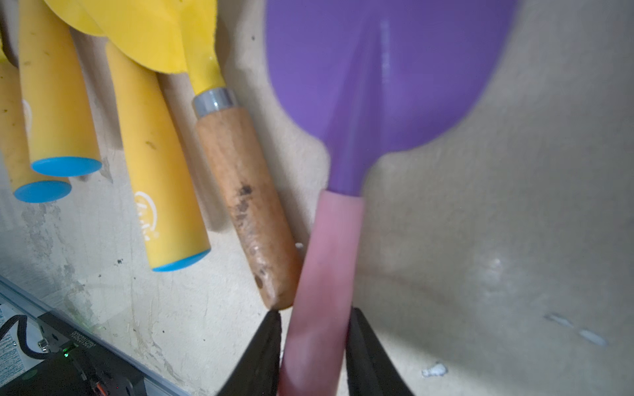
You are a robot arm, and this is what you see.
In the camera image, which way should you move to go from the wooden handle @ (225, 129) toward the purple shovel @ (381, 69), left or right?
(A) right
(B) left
A
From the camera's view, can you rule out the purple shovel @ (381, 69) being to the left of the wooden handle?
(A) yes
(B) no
A
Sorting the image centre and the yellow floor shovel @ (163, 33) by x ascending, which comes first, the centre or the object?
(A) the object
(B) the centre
A
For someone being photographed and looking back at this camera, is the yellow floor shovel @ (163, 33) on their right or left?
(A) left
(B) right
B
